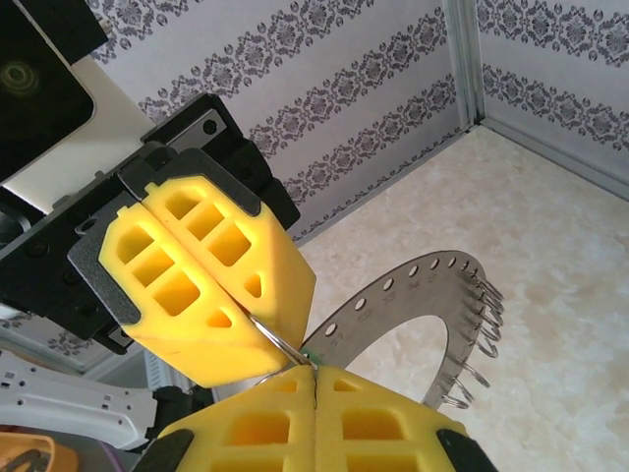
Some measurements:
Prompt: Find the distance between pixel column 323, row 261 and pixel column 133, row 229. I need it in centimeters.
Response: About 63 centimeters

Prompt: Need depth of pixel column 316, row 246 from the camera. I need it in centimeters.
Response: About 77 centimeters

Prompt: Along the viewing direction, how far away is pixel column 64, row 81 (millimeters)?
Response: About 107 millimeters

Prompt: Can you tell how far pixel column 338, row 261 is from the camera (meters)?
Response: About 0.73 meters

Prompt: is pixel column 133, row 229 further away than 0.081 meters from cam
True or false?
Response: True

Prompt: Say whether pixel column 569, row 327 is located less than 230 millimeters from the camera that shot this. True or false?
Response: False

